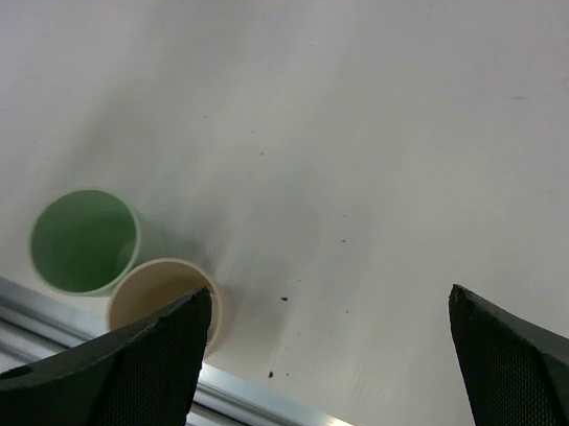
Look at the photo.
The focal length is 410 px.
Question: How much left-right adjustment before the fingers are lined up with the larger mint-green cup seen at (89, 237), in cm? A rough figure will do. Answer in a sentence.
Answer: The side-to-side move that centers the gripper on the larger mint-green cup seen at (89, 237) is 19 centimeters left.

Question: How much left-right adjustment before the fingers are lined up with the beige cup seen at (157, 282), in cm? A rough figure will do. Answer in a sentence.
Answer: The side-to-side move that centers the gripper on the beige cup seen at (157, 282) is 13 centimeters left.

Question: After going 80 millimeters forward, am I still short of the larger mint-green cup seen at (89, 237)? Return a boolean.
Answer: True

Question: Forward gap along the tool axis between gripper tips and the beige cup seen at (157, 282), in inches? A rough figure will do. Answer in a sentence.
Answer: The approach-axis offset between the TCP and the beige cup seen at (157, 282) is 4 inches.

